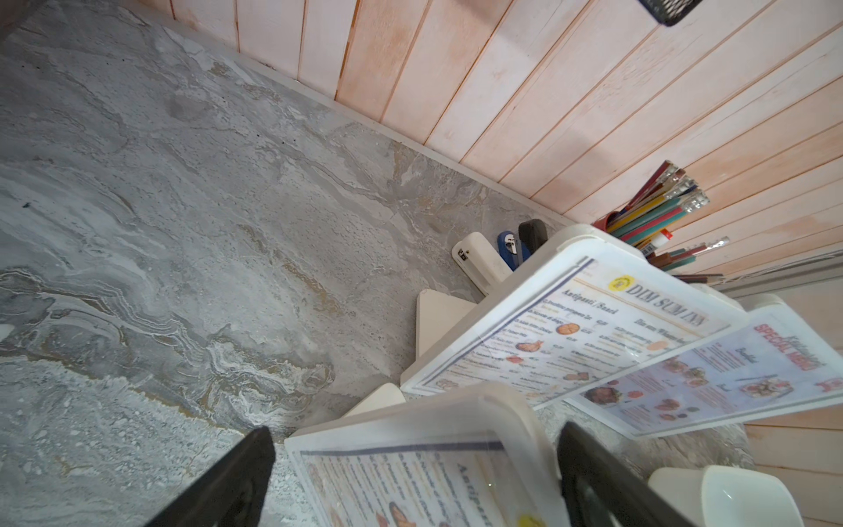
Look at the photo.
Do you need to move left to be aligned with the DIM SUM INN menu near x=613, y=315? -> No
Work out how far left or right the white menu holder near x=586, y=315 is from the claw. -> Right 11.1 cm
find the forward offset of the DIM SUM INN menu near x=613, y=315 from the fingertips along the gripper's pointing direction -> 9.4 cm
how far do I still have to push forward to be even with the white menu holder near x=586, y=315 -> 9.4 cm
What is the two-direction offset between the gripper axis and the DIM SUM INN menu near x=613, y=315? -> Right 12.8 cm, down 2.2 cm
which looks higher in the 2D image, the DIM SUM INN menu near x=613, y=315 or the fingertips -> The DIM SUM INN menu near x=613, y=315
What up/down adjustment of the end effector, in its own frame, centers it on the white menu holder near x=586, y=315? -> Down 2.2 cm
